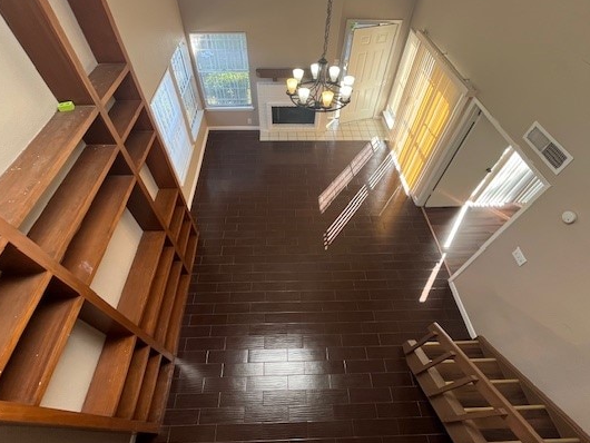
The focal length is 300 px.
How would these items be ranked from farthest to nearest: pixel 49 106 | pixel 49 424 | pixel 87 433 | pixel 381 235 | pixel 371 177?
pixel 371 177
pixel 381 235
pixel 87 433
pixel 49 106
pixel 49 424

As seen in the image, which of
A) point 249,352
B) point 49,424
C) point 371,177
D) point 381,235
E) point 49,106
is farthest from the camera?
point 371,177

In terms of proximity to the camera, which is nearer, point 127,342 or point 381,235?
point 127,342

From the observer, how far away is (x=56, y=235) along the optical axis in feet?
4.71

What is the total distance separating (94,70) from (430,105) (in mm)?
3854

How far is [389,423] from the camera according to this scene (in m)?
2.77

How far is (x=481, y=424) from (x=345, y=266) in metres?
1.90

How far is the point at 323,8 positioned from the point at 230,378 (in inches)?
191

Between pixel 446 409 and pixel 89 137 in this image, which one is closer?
pixel 89 137

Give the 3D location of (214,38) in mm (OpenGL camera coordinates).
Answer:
(-1279, 2907, -4546)

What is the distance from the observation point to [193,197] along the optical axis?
175 inches

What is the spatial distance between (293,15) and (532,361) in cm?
492

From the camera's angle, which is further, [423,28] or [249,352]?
[423,28]

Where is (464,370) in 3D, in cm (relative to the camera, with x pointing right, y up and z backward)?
(115, -100, -212)

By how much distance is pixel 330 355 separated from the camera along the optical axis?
3109 mm

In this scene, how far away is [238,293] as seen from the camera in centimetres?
349

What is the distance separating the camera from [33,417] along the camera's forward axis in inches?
47.7

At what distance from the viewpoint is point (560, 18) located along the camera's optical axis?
2092 mm

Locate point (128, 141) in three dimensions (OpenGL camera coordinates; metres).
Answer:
(-1.39, 0.67, -2.44)

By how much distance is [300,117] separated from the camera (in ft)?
18.0

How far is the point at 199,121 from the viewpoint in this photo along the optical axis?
5.15 m

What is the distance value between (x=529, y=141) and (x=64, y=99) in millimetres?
3369

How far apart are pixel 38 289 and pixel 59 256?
0.56 feet
